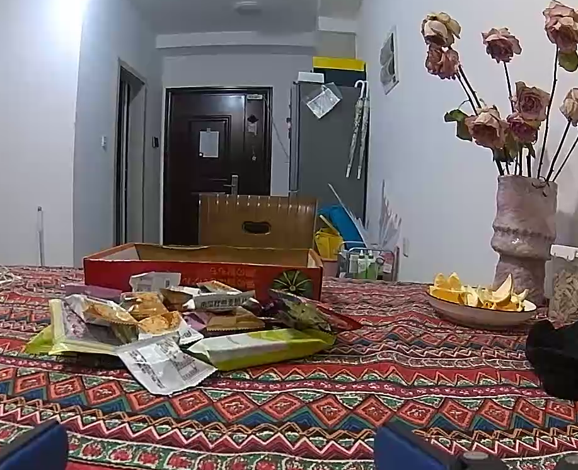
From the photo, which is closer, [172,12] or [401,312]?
[401,312]

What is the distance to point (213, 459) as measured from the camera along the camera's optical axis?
0.255 metres

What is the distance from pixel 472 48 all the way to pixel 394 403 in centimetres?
133.0

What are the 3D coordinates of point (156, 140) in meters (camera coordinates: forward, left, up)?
(4.841, 1.388, 1.044)

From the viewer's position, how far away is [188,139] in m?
5.017

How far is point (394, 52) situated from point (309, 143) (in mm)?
1096

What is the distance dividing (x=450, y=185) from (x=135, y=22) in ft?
11.688

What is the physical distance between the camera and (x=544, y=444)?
28.3cm

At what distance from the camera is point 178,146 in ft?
16.473

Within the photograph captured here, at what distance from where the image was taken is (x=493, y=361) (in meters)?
0.468

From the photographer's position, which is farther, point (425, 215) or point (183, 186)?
point (183, 186)

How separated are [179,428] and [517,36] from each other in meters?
1.176

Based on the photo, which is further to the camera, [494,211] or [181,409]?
[494,211]

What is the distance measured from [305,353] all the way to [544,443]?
24.4 cm

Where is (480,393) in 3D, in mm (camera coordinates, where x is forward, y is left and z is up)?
(378, -175, -133)

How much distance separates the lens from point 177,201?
506.8 centimetres

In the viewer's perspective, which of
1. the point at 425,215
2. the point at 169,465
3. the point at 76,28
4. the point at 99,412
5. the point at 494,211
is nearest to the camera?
the point at 169,465

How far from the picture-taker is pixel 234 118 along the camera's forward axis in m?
5.020

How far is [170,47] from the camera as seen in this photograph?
4723 mm

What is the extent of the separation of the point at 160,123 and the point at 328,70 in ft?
7.436

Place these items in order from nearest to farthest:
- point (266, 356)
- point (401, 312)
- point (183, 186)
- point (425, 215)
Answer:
point (266, 356) → point (401, 312) → point (425, 215) → point (183, 186)

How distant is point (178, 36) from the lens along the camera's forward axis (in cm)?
469.5

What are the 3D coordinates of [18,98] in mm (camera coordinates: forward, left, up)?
(2809, 1829, 1040)
